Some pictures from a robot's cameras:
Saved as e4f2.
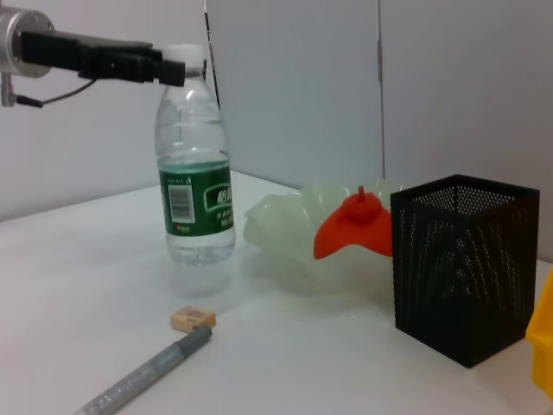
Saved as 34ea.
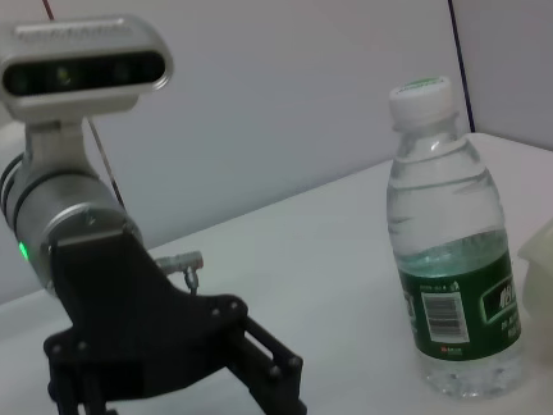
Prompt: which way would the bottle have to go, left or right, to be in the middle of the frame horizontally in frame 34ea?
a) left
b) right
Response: a

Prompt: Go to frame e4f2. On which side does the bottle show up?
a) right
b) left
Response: b

